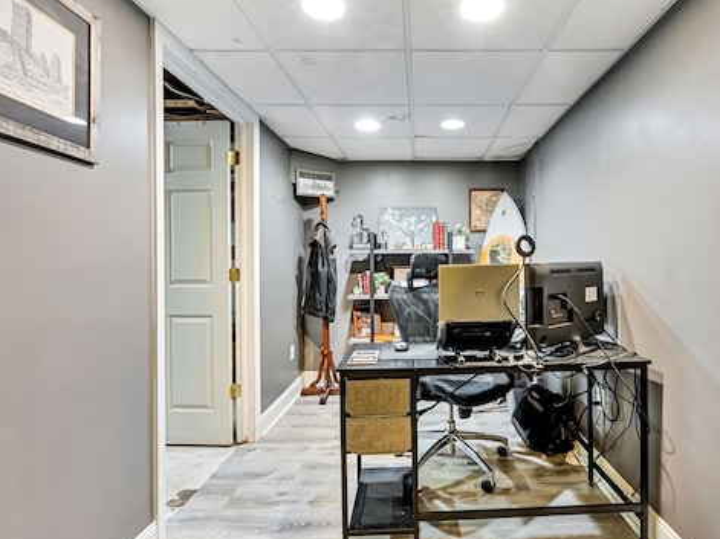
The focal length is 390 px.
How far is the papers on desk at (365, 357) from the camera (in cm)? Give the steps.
Endpoints: (348, 358), (378, 357)
Physical span ≈ 15.1 cm
Apparent span = √((378 - 348)² + (358 - 357)²) = 30 px
Distance = focal length × physical span / apparent span = 390 × 15.1 / 30 = 196.3 cm
